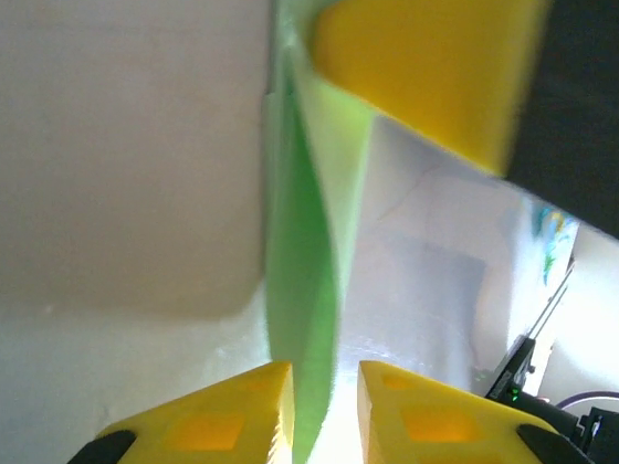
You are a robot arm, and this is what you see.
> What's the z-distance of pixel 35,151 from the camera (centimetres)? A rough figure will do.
~6 cm
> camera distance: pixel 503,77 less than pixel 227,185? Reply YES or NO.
YES
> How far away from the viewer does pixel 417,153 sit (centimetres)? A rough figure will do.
~15 cm
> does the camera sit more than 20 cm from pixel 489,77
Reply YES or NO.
NO
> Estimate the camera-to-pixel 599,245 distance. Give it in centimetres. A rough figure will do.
~58 cm
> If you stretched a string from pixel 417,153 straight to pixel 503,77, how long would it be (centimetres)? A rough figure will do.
~8 cm
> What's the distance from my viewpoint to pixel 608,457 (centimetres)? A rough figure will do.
~32 cm
